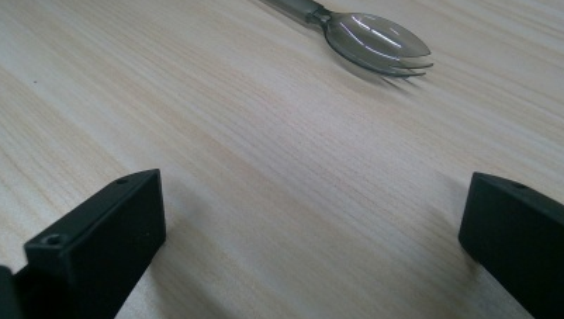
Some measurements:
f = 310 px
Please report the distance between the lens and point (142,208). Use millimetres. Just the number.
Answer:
71
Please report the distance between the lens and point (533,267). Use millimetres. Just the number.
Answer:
64
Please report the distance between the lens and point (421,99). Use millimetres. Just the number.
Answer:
122
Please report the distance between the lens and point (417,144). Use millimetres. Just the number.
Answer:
113
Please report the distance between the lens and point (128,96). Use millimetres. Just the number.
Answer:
121
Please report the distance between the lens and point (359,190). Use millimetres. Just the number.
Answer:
105
